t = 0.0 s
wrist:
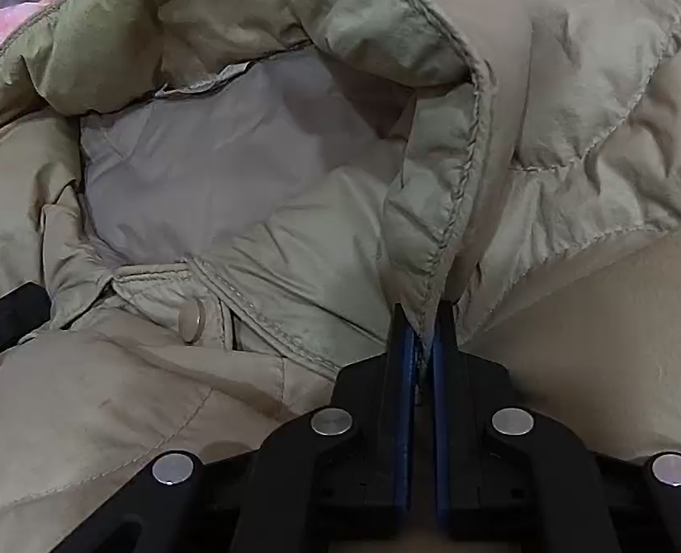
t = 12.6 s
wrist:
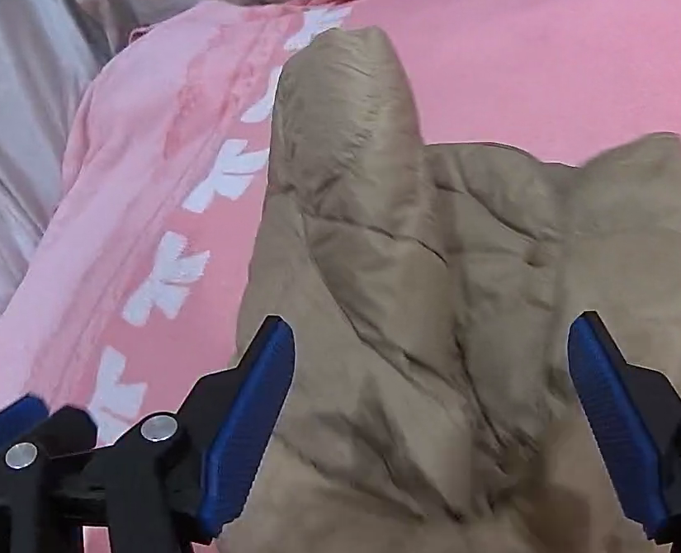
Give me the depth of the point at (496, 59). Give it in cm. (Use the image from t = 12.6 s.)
roughly 49.2 centimetres
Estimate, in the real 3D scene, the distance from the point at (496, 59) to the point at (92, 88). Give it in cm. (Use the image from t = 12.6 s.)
roughly 70.5 centimetres
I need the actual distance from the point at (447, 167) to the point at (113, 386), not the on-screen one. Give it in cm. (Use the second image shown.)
roughly 38.8 centimetres
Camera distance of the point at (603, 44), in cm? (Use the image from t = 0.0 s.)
roughly 9.8 centimetres
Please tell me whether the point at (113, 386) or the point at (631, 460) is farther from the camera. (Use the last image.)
the point at (113, 386)
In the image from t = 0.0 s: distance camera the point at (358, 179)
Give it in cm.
roughly 13.4 centimetres
